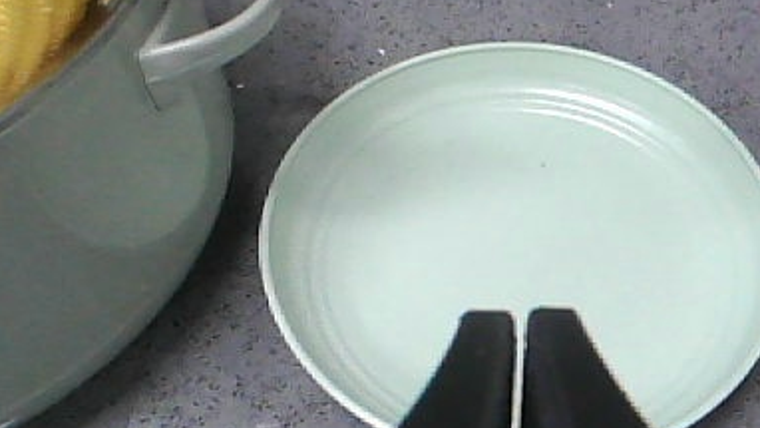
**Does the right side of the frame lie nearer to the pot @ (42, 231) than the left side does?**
no

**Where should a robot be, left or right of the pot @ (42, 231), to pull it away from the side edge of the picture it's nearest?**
right

